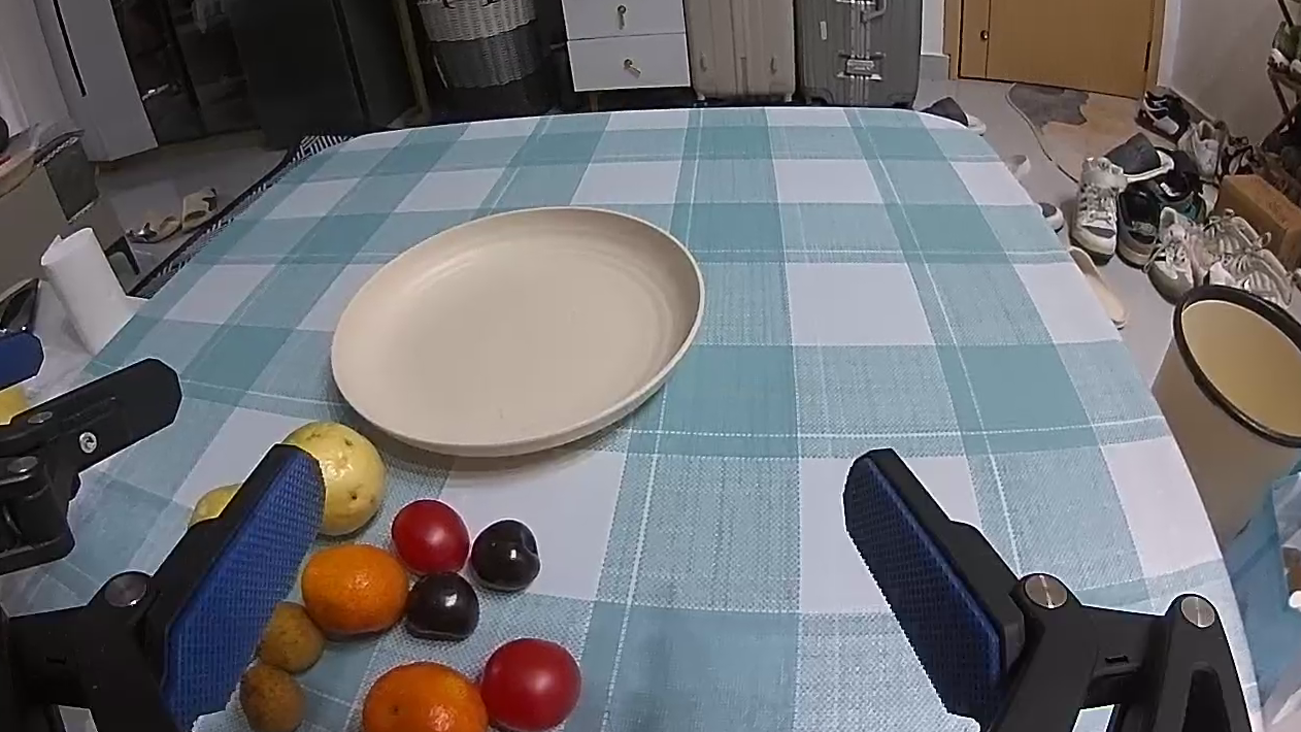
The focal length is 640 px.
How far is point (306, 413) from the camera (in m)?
0.314
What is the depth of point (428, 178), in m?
0.547
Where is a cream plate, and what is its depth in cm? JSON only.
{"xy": [516, 333], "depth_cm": 34.2}
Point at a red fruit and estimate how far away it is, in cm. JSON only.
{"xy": [529, 683], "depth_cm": 16.2}
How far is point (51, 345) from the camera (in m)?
0.586
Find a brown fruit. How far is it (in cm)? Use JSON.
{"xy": [271, 701], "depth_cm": 16.1}
